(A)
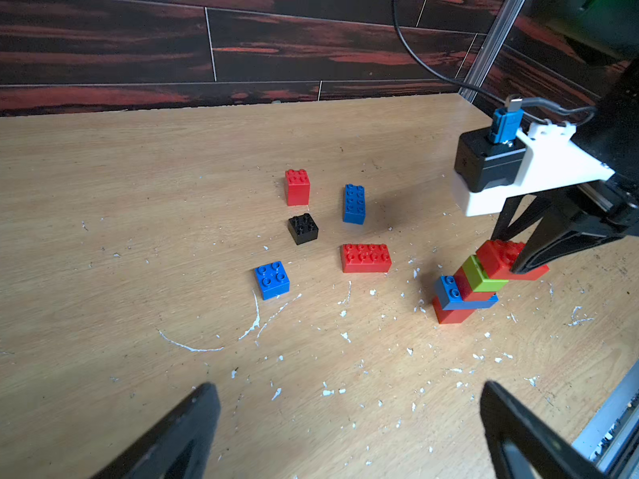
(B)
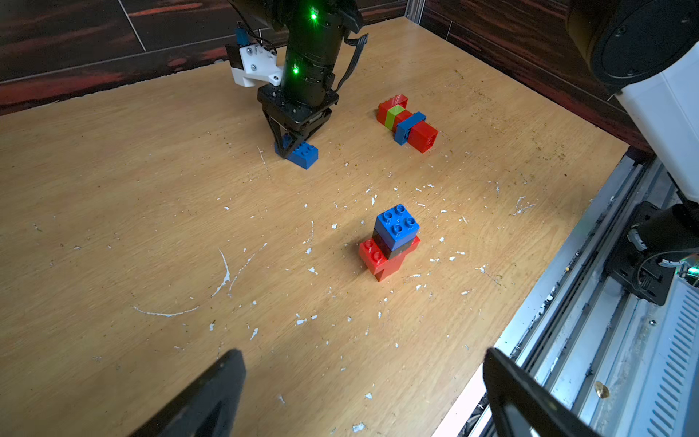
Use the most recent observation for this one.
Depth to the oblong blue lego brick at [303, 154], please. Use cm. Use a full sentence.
The estimated depth of the oblong blue lego brick at [303, 154] from the camera is 37.9 centimetres.
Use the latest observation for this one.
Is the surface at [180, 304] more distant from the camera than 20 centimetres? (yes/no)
Yes
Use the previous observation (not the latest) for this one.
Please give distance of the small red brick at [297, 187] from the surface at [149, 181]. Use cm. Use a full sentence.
The vector from the small red brick at [297, 187] to the surface at [149, 181] has a length of 21.2 centimetres.
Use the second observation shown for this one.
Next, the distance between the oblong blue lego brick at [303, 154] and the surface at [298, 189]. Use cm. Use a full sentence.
The oblong blue lego brick at [303, 154] and the surface at [298, 189] are 5.3 centimetres apart.
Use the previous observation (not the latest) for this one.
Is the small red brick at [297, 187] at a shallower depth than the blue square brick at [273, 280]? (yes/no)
No
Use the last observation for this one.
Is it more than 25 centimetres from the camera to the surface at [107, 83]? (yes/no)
Yes
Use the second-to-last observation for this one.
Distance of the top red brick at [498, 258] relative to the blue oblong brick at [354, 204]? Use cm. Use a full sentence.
Measured in 3D, the distance from the blue oblong brick at [354, 204] to the top red brick at [498, 258] is 21.3 centimetres.
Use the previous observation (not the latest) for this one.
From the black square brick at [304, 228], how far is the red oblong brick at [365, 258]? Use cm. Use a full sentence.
The black square brick at [304, 228] and the red oblong brick at [365, 258] sit about 8.9 centimetres from each other.
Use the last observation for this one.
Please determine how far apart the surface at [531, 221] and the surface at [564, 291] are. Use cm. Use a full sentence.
The actual distance between the surface at [531, 221] and the surface at [564, 291] is close to 10.4 centimetres.
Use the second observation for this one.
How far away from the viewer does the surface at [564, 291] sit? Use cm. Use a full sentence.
The range from the camera to the surface at [564, 291] is 33.4 centimetres.
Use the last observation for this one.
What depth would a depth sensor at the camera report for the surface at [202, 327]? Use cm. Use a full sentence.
From where the picture was taken, the surface at [202, 327] is about 25.8 centimetres away.
